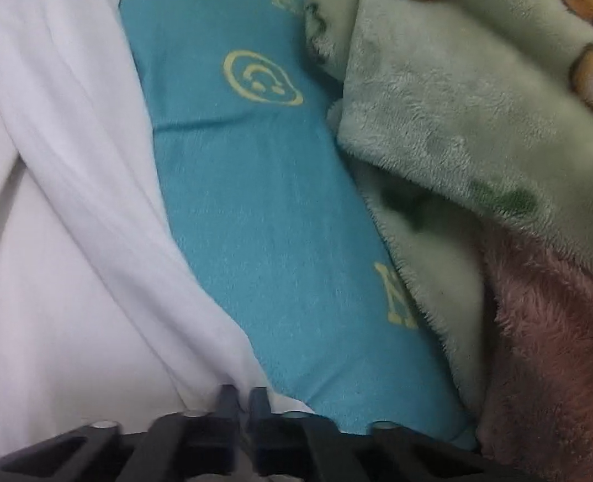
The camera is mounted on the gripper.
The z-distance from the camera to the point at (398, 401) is 21.2 cm.
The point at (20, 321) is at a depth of 13.1 cm.
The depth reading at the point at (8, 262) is 13.7 cm.
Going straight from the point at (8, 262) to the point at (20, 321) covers 2.5 cm.
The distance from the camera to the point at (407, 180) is 29.9 cm.
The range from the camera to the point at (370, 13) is 28.6 cm.
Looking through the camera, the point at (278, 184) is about 24.5 cm away.
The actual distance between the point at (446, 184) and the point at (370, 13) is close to 14.9 cm.
